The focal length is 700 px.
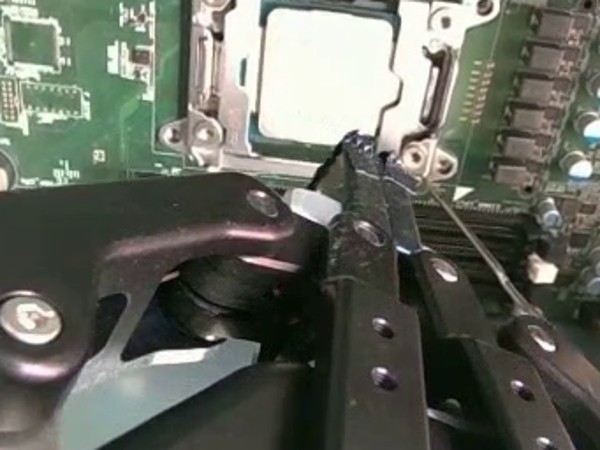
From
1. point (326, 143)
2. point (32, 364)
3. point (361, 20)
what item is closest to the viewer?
point (32, 364)

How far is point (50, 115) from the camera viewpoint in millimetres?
235

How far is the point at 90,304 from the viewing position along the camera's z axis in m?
0.075

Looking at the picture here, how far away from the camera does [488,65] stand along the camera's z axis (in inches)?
8.77

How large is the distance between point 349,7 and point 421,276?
0.387 feet

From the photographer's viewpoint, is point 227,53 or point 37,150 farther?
point 37,150

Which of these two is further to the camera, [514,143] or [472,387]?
[514,143]

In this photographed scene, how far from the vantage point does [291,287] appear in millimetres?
113

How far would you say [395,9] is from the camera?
8.25 inches

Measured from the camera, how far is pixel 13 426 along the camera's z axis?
6.7 centimetres

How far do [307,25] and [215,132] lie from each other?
0.047 metres

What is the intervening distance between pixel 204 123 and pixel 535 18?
0.109 meters

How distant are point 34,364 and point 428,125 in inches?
7.32

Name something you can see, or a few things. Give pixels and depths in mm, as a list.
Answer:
- cpu cover [215,69]: 220 mm
- thin metal rod [482,250]: 252 mm

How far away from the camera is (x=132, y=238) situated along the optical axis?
0.089 metres

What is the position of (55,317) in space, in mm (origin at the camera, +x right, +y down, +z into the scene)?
(-25, 9, 71)

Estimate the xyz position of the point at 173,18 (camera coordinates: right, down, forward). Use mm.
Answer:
(-39, -64, 217)

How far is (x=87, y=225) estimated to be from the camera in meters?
0.086
